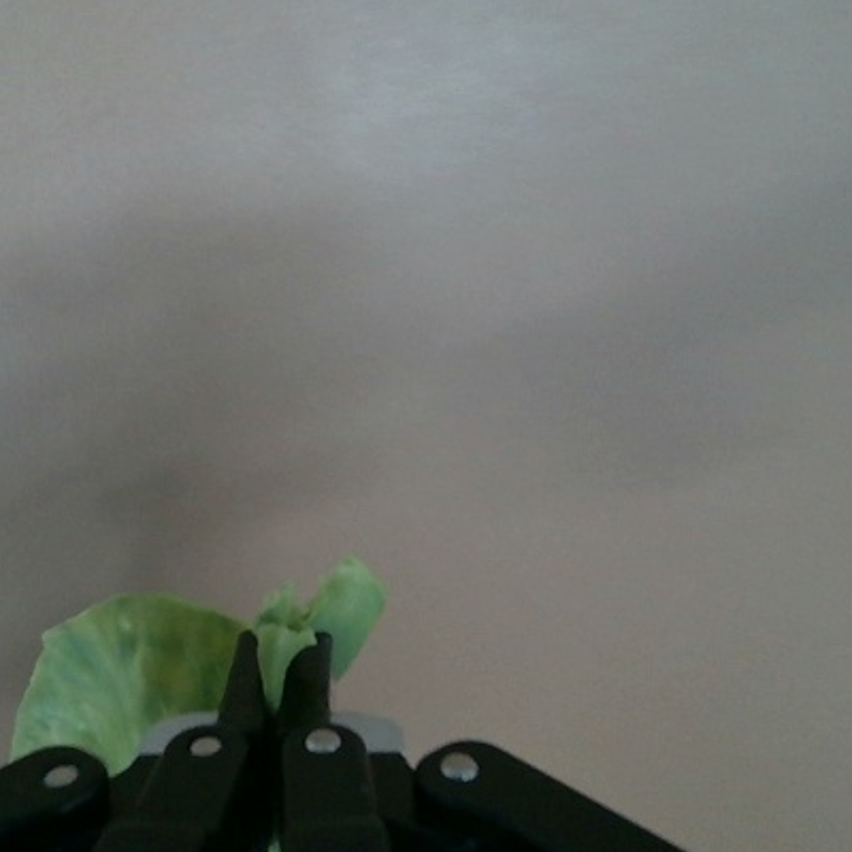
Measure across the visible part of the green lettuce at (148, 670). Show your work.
Real size ≈ 8.0 cm
Edges: (12, 729), (373, 575)
Size in pixels = √((373 − 12)² + (729 − 575)²) = 392 px
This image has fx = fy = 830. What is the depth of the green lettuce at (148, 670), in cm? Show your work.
Depth = focal length × real size ÷ size in pixels = 830 × 8.0 ÷ 392 = 16.9 cm
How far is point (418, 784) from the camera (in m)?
0.112
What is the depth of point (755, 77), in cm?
32.1
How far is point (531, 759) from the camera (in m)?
0.392
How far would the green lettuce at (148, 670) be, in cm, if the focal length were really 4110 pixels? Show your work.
Depth = focal length × real size ÷ size in pixels = 4110 × 8.0 ÷ 392 = 83.9 cm
